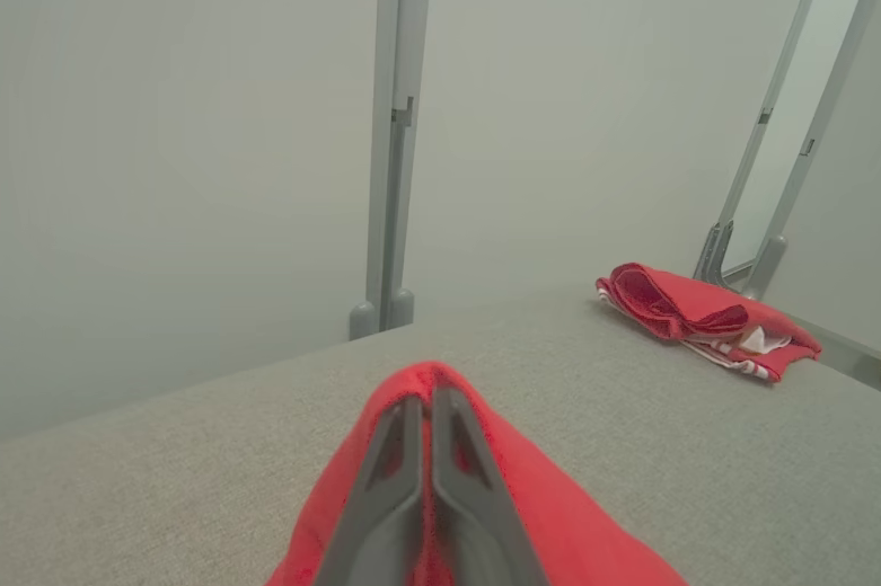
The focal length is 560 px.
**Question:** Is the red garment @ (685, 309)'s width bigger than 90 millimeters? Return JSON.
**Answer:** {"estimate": false}

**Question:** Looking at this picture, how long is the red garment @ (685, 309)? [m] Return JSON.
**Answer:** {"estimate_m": 0.182}

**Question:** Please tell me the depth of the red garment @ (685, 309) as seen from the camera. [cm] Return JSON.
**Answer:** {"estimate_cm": 45.9}

